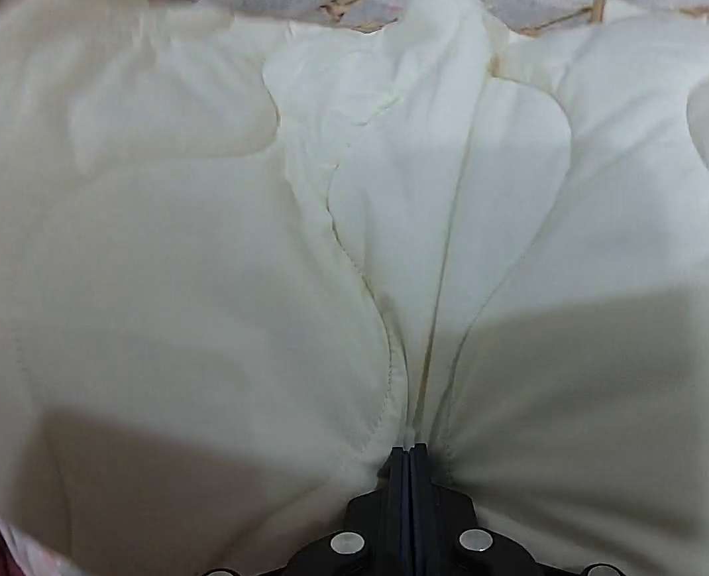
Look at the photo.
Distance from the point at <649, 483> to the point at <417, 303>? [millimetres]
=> 90 mm
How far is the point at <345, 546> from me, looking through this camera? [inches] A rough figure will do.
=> 3 in
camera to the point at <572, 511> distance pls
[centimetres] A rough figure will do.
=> 8 cm
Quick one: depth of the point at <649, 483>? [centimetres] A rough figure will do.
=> 7 cm
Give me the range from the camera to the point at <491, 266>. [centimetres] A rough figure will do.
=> 13 cm
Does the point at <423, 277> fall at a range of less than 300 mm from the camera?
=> Yes
